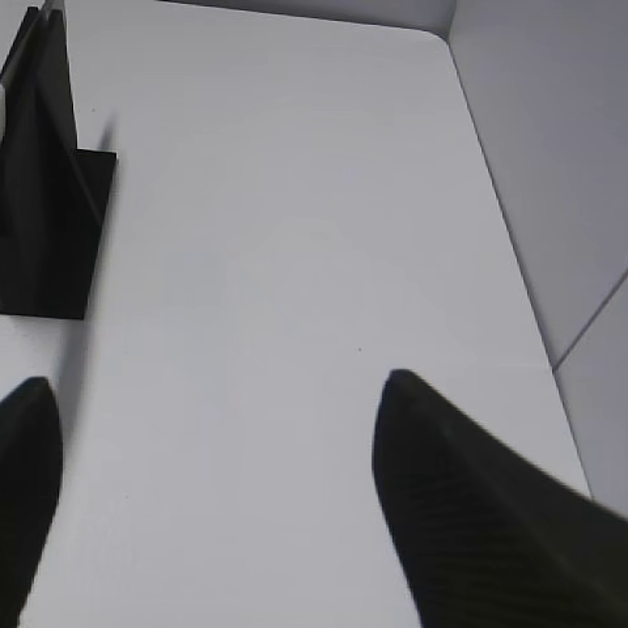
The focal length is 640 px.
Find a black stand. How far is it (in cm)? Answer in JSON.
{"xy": [41, 209], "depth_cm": 39.0}
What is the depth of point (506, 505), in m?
0.077
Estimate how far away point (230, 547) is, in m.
0.332
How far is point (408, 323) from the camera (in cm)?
43.1
